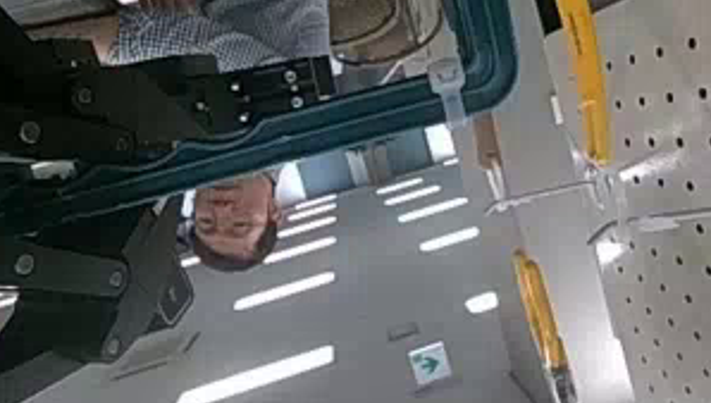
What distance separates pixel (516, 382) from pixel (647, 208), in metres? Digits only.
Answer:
2.69
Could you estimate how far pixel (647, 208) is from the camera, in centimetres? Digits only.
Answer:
36
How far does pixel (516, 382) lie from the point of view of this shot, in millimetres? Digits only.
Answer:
2772
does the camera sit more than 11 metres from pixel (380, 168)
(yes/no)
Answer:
no
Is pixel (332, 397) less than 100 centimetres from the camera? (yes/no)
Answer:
no
